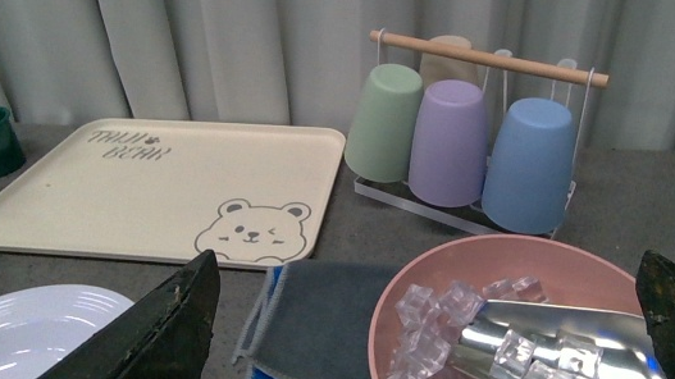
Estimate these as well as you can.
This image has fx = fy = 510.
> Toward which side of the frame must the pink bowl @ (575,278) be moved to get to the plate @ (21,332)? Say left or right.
Left.
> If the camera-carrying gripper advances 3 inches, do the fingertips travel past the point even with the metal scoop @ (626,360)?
No.
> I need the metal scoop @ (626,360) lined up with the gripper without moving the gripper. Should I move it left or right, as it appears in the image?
Left.
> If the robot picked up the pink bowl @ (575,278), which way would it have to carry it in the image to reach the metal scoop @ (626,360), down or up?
Down.
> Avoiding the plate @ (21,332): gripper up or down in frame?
Up.
